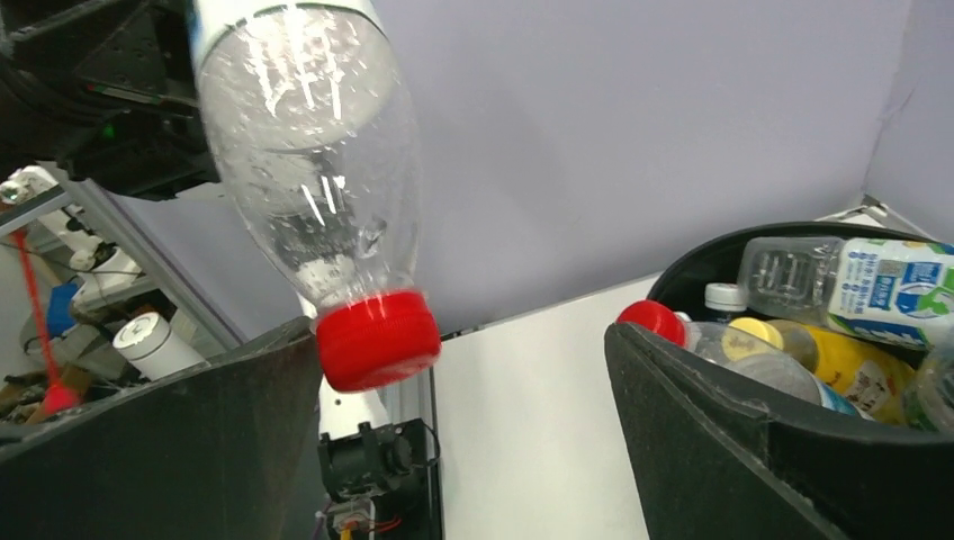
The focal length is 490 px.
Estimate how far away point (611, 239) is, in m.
0.759
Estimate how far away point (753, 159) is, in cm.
70.1
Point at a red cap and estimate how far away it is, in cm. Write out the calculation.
Position in the image: (379, 336)
Opposite edges: (320, 360), (434, 322)
Span in pixels = sqrt((434 - 320)^2 + (360 - 322)^2) = 120 px
Actual span: about 2.9 cm
Distance = focal length * actual span / span in pixels = 490 * 2.9 / 120 = 11.8 cm
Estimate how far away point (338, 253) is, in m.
0.117
